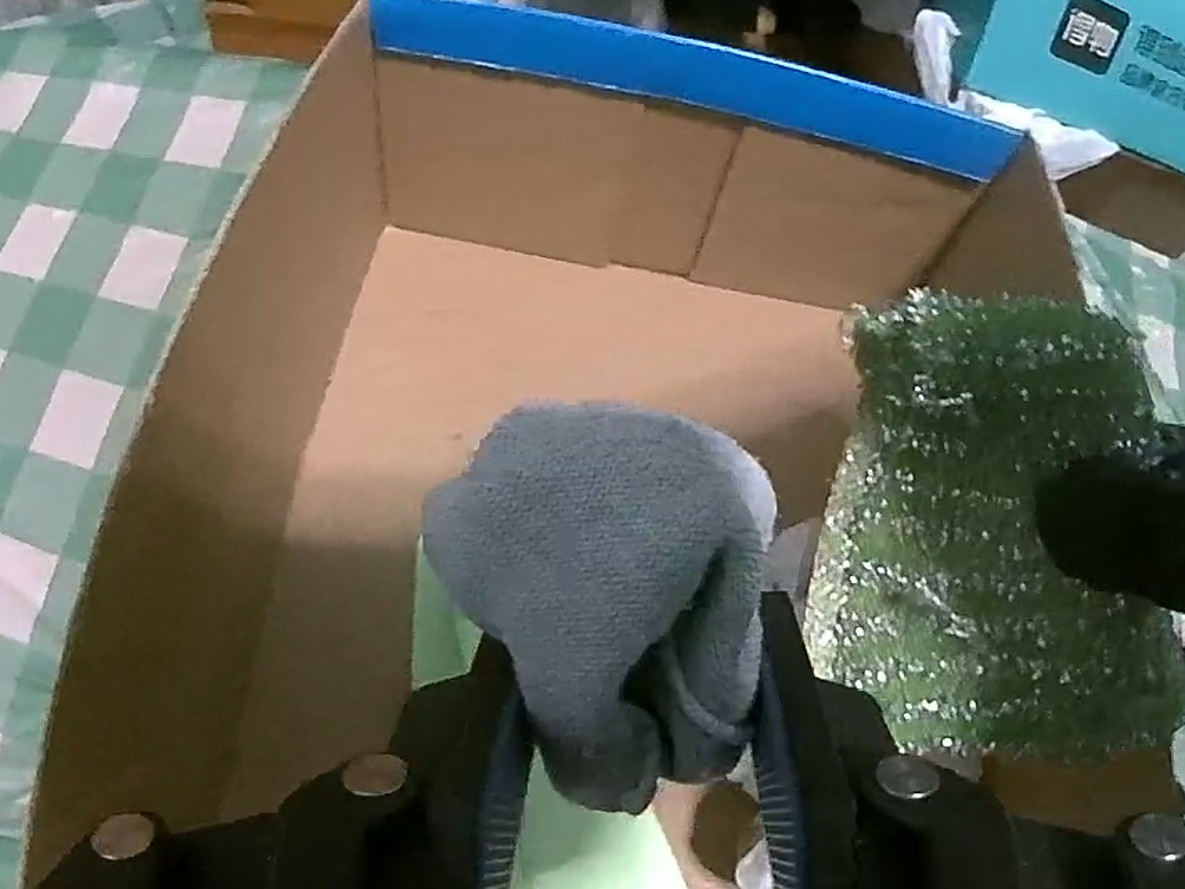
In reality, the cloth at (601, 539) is 1.3 inches wide.
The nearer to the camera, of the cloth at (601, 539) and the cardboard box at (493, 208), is the cloth.
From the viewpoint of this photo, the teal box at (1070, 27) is 18.8 inches away.
